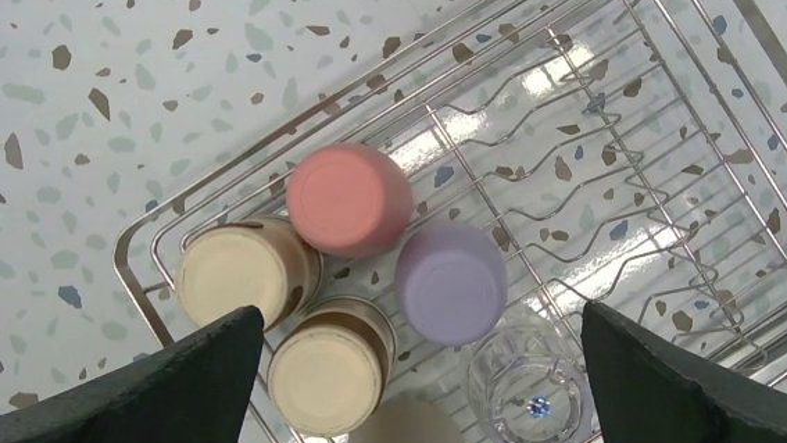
Q: Is the right half of the image free of the part of the rack at pixel (585, 117)?
A: no
Q: Suppose the rack at pixel (585, 117) and a cup placed at the exact middle of the image trade positions. Which way does the rack at pixel (585, 117) travel, left or right?
A: left
